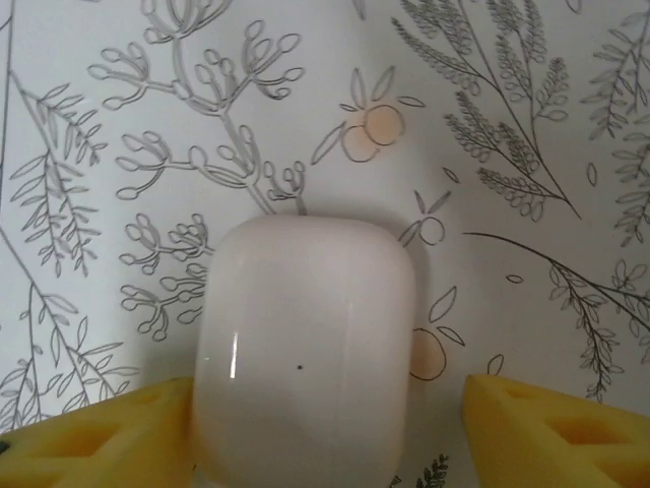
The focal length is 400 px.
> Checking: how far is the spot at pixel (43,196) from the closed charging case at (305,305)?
74mm
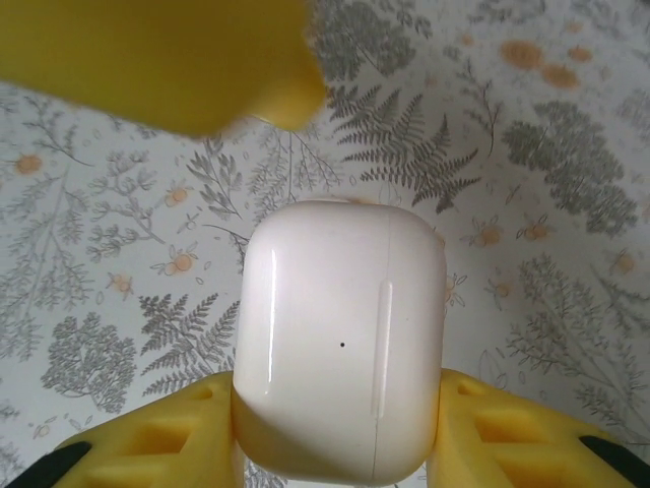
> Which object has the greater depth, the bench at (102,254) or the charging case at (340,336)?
the bench
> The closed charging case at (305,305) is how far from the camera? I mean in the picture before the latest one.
77mm
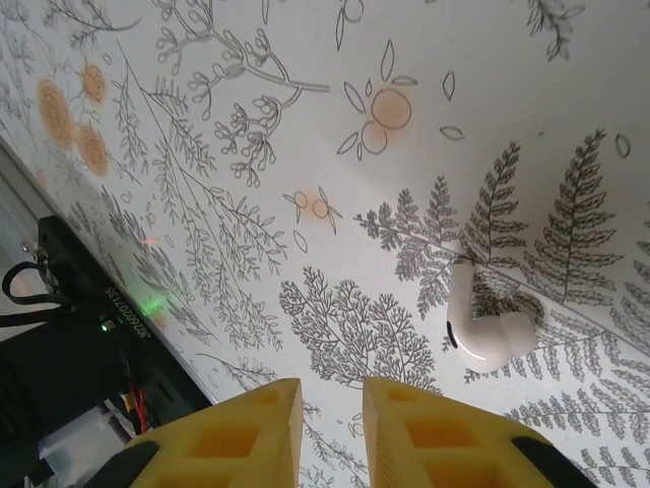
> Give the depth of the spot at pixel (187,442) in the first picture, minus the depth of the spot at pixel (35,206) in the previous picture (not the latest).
-222mm
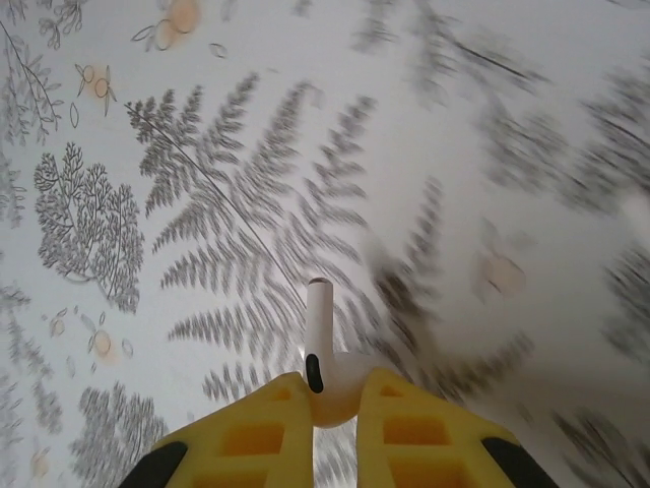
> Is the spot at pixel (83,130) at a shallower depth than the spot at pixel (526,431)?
no
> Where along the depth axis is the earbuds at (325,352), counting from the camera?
91mm
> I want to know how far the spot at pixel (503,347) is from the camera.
95mm
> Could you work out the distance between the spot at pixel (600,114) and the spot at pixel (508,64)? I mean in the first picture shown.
27mm
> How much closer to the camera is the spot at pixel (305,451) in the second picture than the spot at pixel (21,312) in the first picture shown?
20mm
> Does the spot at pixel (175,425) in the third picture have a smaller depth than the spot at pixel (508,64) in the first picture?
yes
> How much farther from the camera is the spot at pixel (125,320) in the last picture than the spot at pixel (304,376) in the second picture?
70mm
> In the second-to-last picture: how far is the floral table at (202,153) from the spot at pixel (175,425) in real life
127mm
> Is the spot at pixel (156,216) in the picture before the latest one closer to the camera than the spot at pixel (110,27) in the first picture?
no
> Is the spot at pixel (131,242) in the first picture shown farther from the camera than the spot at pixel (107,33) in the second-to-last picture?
no
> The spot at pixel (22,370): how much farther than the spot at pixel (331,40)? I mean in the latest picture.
64mm
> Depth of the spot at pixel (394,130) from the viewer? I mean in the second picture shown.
334mm
